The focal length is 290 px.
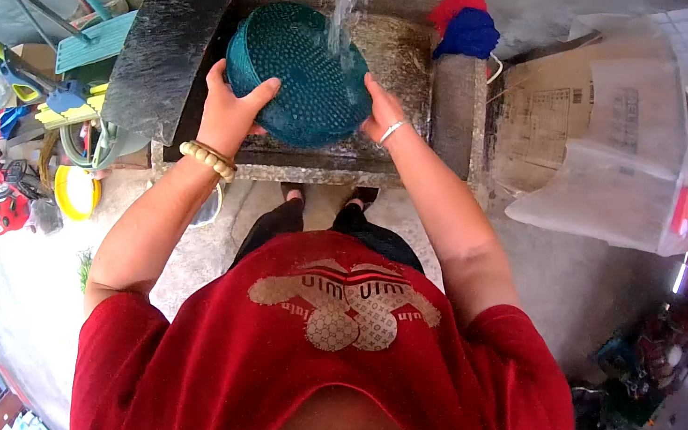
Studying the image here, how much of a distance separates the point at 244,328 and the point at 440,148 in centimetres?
59.0

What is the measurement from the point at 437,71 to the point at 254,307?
65.4 centimetres

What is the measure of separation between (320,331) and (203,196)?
190 mm

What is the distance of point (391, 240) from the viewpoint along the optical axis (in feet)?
4.285

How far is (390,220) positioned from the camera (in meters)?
1.278

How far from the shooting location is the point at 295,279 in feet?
0.842

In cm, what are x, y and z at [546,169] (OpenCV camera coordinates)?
(77.4, -16.0, 88.3)

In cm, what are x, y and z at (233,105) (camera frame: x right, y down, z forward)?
(-11.7, -11.7, 27.6)

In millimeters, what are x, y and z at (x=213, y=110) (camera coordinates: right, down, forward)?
(-140, -112, 272)

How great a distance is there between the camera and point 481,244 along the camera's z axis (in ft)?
1.149

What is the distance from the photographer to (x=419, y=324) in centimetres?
22.1

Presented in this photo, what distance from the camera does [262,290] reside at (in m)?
0.237

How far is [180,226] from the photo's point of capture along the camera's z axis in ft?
0.926

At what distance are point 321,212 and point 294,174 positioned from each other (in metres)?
0.778

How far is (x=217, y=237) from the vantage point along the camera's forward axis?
48.93 inches

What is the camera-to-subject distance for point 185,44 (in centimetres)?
37.7
